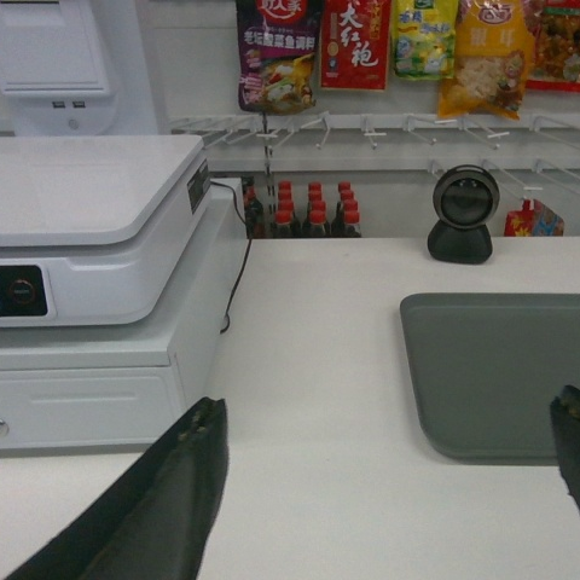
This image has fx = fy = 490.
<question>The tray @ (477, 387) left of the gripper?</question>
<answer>No</answer>
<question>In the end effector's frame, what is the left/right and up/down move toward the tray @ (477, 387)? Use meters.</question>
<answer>The gripper should go 0.122 m to the right and 0.240 m down.</answer>
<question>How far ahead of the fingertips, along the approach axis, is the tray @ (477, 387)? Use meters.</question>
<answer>0.285 m ahead.</answer>
